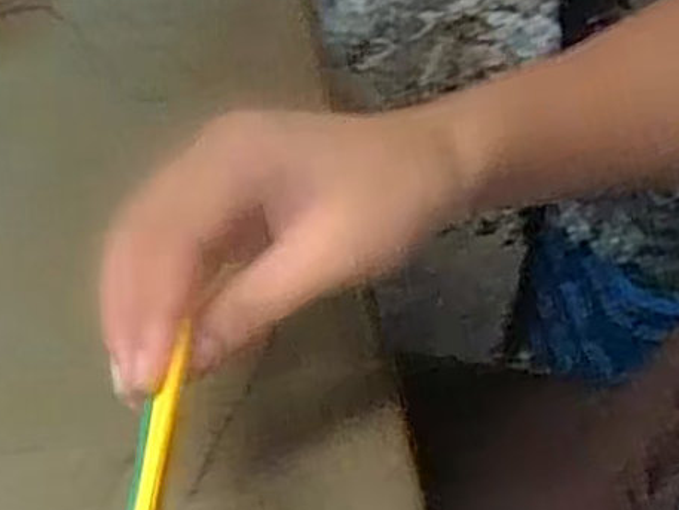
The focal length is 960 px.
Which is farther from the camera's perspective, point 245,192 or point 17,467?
point 17,467

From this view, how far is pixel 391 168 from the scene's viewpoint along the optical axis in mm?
303

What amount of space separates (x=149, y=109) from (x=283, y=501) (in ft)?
0.772

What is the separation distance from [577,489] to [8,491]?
11.48 inches

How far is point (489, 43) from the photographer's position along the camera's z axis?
0.759 meters

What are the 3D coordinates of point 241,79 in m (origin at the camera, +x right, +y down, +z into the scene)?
(-0.055, -0.099, 0.533)

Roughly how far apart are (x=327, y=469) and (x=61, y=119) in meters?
0.241

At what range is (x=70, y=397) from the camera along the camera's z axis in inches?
15.57

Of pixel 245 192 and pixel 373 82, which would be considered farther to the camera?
pixel 373 82

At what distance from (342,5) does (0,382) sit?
16.87 inches

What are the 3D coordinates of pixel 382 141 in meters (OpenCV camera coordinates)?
(0.013, -0.036, 0.308)

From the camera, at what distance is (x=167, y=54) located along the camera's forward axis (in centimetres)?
54.3

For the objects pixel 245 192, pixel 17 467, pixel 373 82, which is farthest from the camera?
pixel 373 82

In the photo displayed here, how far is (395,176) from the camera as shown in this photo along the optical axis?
30.2 cm

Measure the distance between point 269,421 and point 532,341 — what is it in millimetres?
231

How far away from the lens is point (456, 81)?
0.784m

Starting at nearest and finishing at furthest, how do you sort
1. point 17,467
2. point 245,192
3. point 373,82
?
point 245,192 < point 17,467 < point 373,82

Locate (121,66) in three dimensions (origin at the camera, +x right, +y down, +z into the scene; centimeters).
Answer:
(-12.4, -10.7, 52.8)

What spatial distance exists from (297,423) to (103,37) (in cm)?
27.3

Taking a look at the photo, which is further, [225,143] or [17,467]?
[17,467]

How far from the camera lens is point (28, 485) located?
370 millimetres

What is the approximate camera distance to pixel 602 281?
1.851 feet

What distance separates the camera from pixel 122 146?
0.489 m
